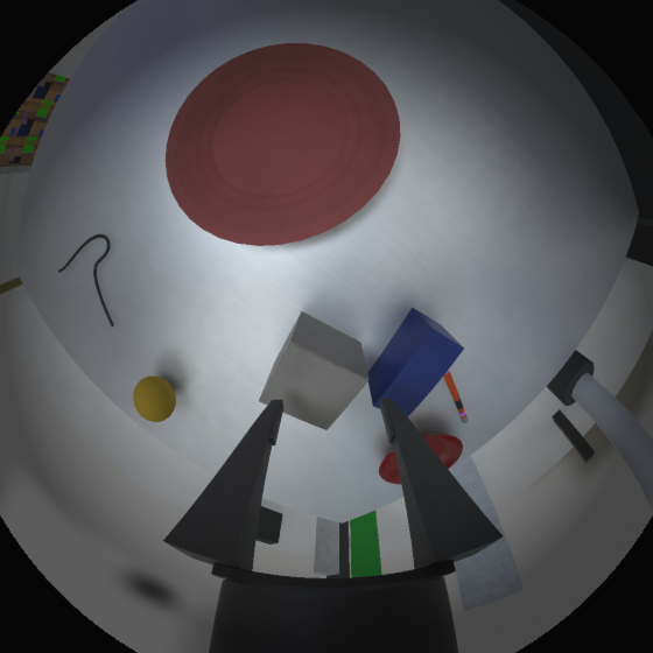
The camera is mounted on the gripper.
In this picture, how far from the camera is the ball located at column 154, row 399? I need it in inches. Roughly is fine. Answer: Around 8 in.
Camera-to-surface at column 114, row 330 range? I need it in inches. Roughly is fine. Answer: Close to 9 in.
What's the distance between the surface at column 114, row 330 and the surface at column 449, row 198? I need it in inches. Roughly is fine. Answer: About 16 in, straight-line.
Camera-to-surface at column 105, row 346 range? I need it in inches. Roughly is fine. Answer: Approximately 9 in.
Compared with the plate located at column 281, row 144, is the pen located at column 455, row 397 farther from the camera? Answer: yep
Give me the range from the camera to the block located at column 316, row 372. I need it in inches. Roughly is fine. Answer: Somewhere near 6 in.
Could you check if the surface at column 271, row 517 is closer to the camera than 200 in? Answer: yep
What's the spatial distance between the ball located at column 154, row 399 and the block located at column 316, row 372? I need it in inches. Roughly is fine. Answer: Somewhere around 8 in.
